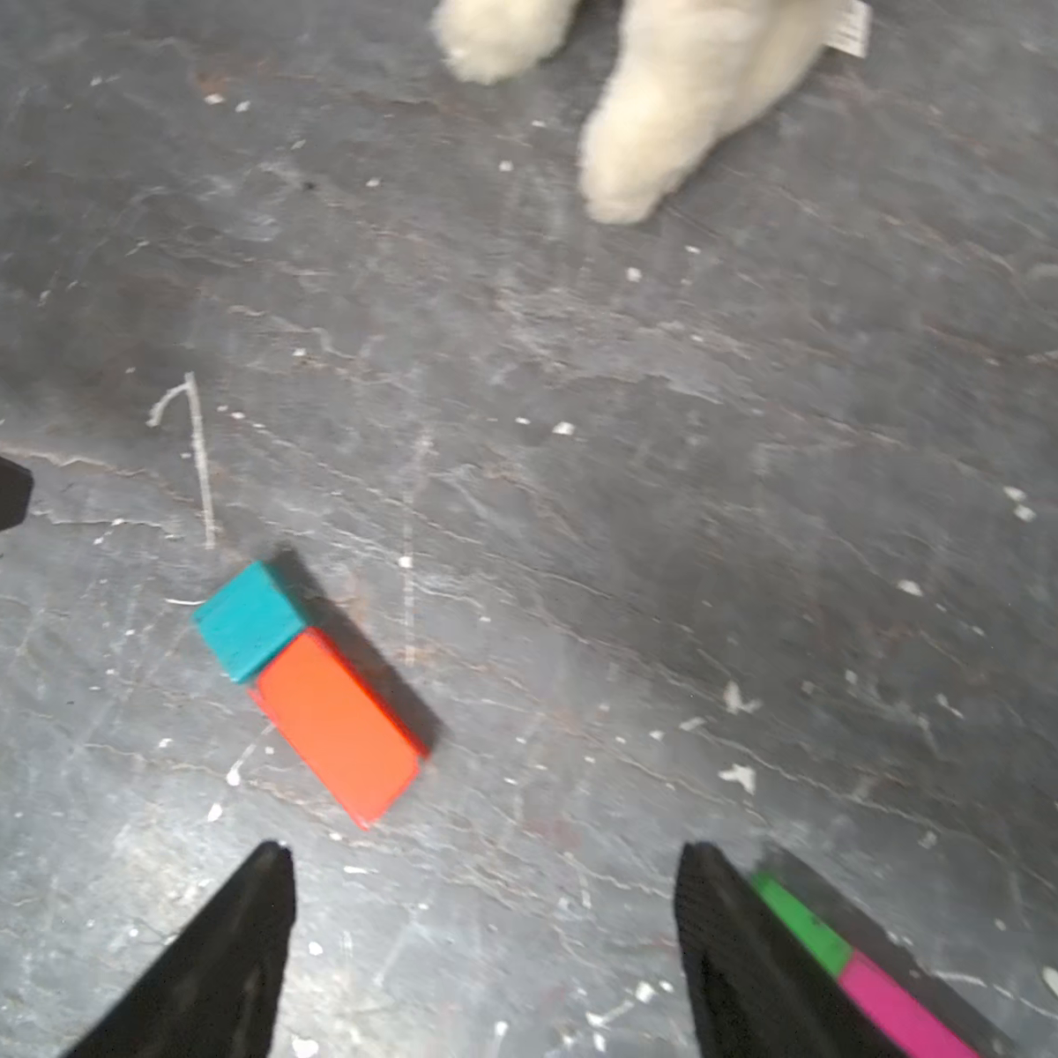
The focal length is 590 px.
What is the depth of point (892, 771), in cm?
20.1
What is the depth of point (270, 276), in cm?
24.9
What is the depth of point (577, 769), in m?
0.207
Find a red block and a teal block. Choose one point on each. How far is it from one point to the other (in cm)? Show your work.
Red block: pixel (328, 714), depth: about 19.9 cm
Teal block: pixel (252, 622), depth: about 20.7 cm
Offset across the image: about 4.0 cm
Depth offset = 20.7 - 19.9 = 0.8 cm
Straight-line distance = sqrt(offset across the image^2 + depth offset^2) = sqrt(4.0^2 + 0.8^2) = 4.1 cm
